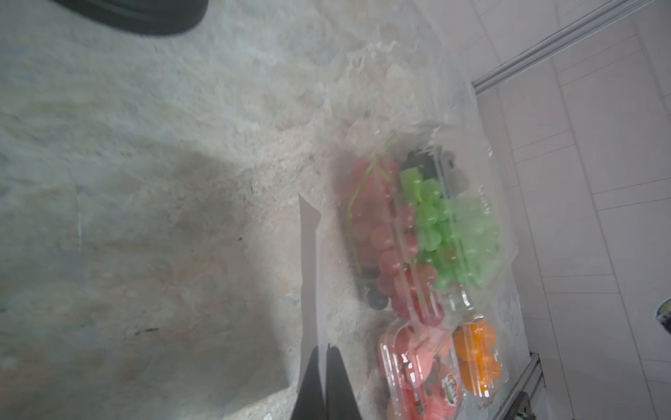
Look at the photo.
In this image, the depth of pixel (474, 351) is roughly 27 centimetres.
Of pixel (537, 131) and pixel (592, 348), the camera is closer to pixel (592, 348).
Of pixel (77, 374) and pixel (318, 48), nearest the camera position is pixel (77, 374).
